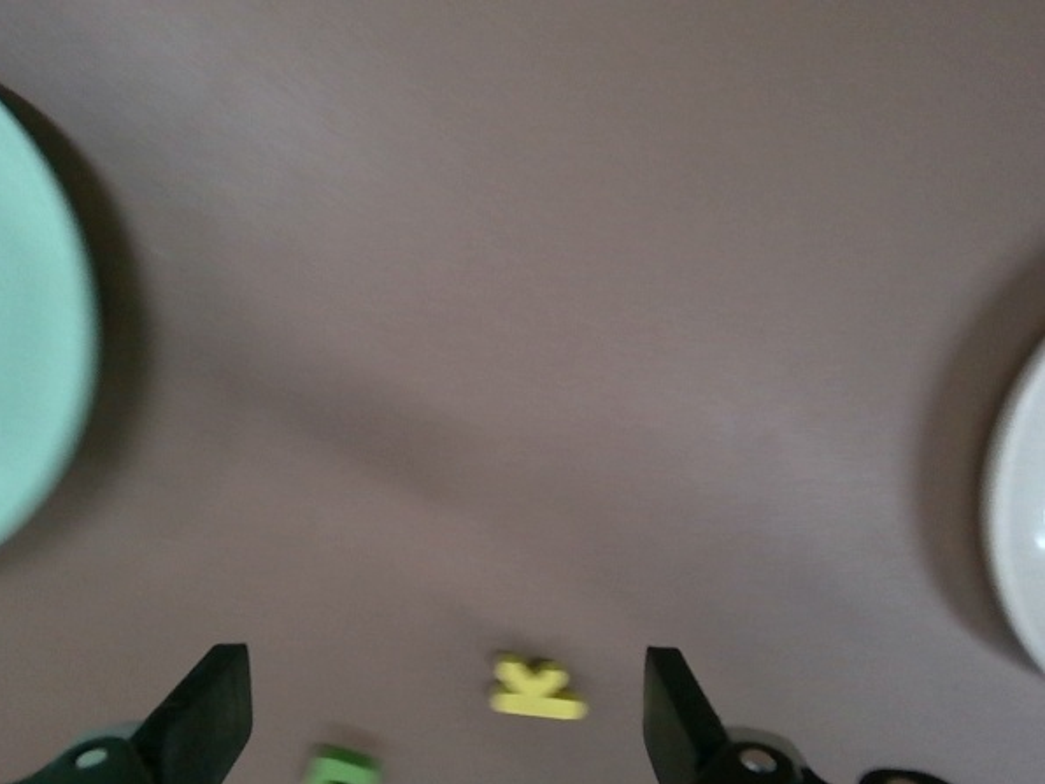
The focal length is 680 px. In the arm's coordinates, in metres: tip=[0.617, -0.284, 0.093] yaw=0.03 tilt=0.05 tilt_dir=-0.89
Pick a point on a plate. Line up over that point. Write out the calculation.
Plate: pixel (11, 334)
Spot straight below the gripper: (454, 554)
Error right in the image ~ -0.157 m
Error up in the image ~ 0.089 m
Image right, in the arm's axes = (cos(yaw), sin(yaw)) = (cos(0.03), sin(0.03)) = (1.000, 0.030)
Image up, in the arm's axes = (-sin(yaw), cos(yaw)) = (-0.030, 1.000)
Move = error right * image right + error up * image up = -0.157 * (1.000, 0.030) + 0.089 * (-0.030, 1.000) = (-0.160, 0.084) m
Target = tip + move = (0.617, -0.284) + (-0.160, 0.084) = (0.457, -0.200) m
Distance to move = sqrt((-0.160)**2 + 0.084**2) = 0.181 m
Already lined up (within 0.02 m)? 0.181 >= 0.02, so no
